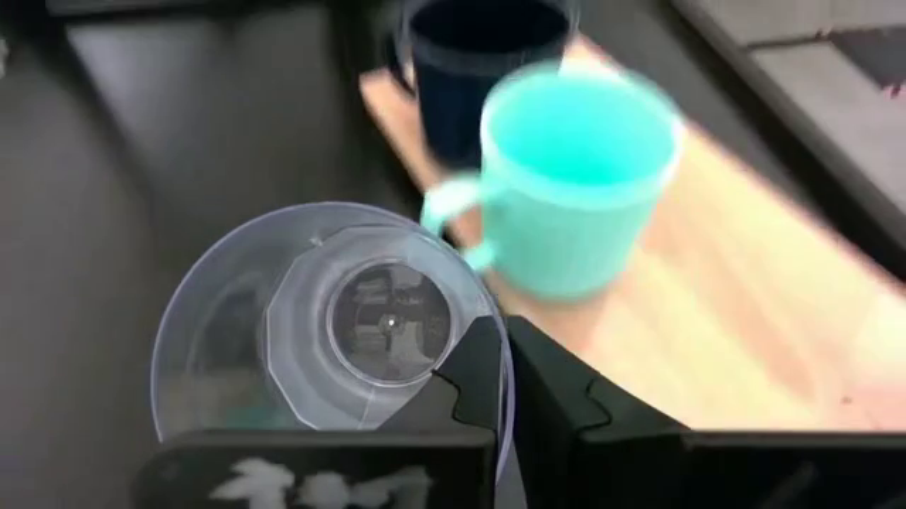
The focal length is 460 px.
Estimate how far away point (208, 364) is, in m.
0.114
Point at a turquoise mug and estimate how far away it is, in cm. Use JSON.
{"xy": [583, 129], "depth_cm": 22.7}
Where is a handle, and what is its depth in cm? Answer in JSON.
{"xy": [460, 192], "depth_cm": 20.0}
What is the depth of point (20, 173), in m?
0.382
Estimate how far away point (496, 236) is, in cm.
22.8
